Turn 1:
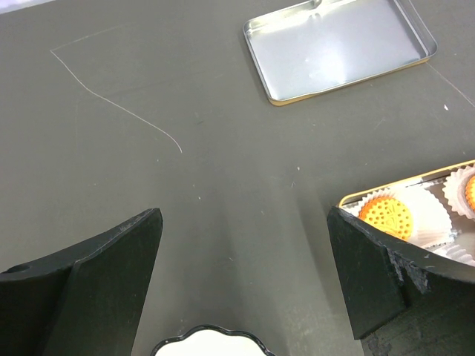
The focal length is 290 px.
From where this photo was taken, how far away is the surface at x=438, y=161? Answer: 11.2 inches, roughly.
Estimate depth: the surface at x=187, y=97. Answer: About 13.2 inches from the camera.
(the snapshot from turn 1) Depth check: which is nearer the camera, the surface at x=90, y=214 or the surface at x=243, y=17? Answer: The closer one is the surface at x=90, y=214.
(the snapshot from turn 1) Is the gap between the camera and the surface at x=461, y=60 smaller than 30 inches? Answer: Yes
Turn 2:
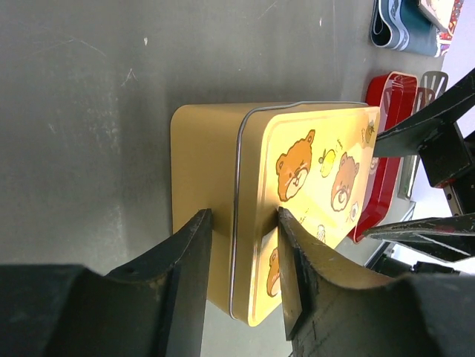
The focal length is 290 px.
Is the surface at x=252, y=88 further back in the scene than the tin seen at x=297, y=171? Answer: Yes
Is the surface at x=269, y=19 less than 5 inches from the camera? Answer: No
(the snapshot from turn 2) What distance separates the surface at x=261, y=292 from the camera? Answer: Around 5.8 inches.
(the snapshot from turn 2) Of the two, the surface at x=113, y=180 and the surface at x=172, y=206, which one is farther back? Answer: Probably the surface at x=172, y=206.
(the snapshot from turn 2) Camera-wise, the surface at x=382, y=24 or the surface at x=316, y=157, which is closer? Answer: The surface at x=316, y=157 is closer to the camera.
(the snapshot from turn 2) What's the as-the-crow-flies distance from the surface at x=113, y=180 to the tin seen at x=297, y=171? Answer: 3.7 inches or so.
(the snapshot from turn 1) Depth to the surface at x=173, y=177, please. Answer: Its depth is about 12.1 inches.
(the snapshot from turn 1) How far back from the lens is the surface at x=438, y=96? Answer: Depth: 12.0 inches.
